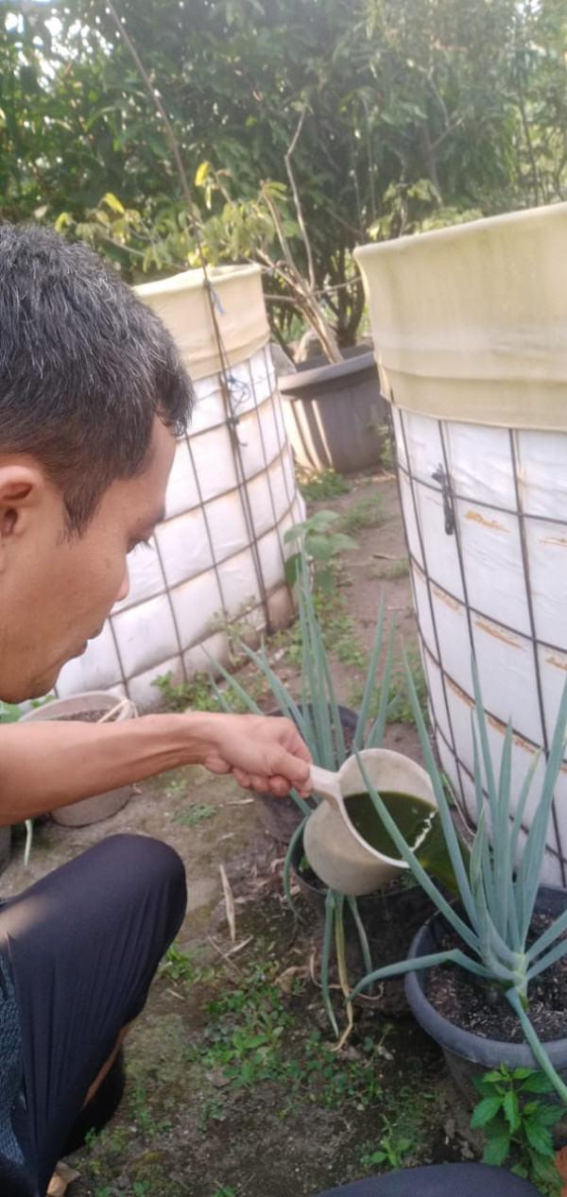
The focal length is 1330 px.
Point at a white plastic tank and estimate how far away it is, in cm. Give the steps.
Position in the image: (207, 499)
Opposite edges: (153, 704), (253, 265)
Size in pixels = sqrt((253 - 153)^2 + (704 - 265)^2) = 450 px
Actual size: about 90.7 cm
Depth = focal length * actual size / size in pixels = 1330 * 90.7 / 450 = 268.1 cm
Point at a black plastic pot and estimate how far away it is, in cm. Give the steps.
Position in the image: (378, 926)
Opposite edges: (300, 839), (408, 1013)
Size in pixels = sqrt((408 - 300)^2 + (1013 - 839)^2) = 205 px
Actual size: about 25.9 cm
Depth = focal length * actual size / size in pixels = 1330 * 25.9 / 205 = 168.0 cm
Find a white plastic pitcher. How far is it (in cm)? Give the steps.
Position in the image: (341, 833)
Opposite edges: (331, 886), (387, 749)
Size in pixels = sqrt((387 - 331)^2 + (886 - 749)^2) = 148 px
Actual size: about 17.2 cm
Depth = focal length * actual size / size in pixels = 1330 * 17.2 / 148 = 154.6 cm
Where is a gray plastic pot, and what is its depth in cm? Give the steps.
Position in the image: (77, 709)
Opposite edges: (81, 694), (93, 823)
Size in pixels = sqrt((93 - 81)^2 + (823 - 694)^2) = 130 px
Actual size: about 22.9 cm
Depth = focal length * actual size / size in pixels = 1330 * 22.9 / 130 = 234.3 cm
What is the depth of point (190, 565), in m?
2.664
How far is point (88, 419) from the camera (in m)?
1.100
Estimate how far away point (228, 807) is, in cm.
231.1
